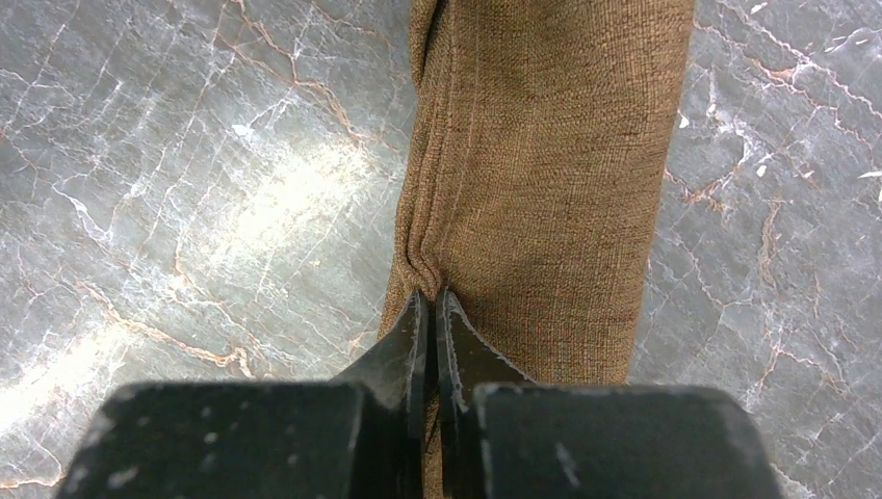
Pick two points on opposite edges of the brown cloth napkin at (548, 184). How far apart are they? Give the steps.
Real size: about 7.7 cm
Endpoints: (407, 171), (658, 195)
Size in the image = sqrt((658 - 407)^2 + (195 - 171)^2) = 252 px
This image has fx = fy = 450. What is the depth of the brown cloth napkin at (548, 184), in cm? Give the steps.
Depth = focal length * real size / size in the image = 450 * 7.7 / 252 = 13.8 cm
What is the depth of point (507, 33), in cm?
13.4
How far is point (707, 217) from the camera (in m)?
0.154
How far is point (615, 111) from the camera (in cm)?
12.8
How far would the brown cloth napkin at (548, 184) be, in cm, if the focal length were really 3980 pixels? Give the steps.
Depth = focal length * real size / size in the image = 3980 * 7.7 / 252 = 121.6 cm
